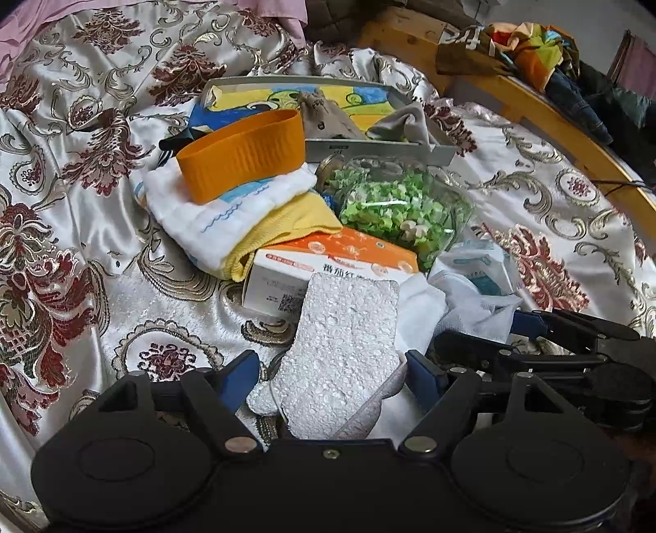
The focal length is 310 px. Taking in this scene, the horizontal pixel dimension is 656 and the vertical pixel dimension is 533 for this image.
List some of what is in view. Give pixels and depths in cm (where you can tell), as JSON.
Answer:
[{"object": "folded towel", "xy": [230, 213], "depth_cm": 19.3}, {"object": "jar", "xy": [402, 204], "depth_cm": 28.0}, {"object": "bed", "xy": [82, 267], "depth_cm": 16.9}, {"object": "band", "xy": [242, 153]}, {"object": "tray", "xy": [381, 146], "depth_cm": 34.5}, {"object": "box", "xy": [328, 262], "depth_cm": 20.7}]

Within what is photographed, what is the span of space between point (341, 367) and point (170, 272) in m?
0.14

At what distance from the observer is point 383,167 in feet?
1.04

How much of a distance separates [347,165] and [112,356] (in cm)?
27.6

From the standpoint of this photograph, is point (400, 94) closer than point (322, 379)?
No

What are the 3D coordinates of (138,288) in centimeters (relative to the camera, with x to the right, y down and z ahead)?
(-13.4, 0.3, 18.3)

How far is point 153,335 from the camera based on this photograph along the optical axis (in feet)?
0.56

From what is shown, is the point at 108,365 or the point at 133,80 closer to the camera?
the point at 108,365

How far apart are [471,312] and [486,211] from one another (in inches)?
10.65

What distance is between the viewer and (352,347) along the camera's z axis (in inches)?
5.86

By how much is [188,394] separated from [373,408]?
8.3 centimetres

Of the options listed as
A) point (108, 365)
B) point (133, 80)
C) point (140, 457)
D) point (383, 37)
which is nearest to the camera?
point (140, 457)

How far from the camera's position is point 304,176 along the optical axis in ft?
0.71

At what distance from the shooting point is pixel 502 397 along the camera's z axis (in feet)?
0.26

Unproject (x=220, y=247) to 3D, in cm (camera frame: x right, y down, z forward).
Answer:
(-7.1, -2.3, 18.6)

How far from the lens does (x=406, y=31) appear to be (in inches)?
22.55

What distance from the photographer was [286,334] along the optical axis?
0.643ft

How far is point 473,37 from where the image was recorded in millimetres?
455
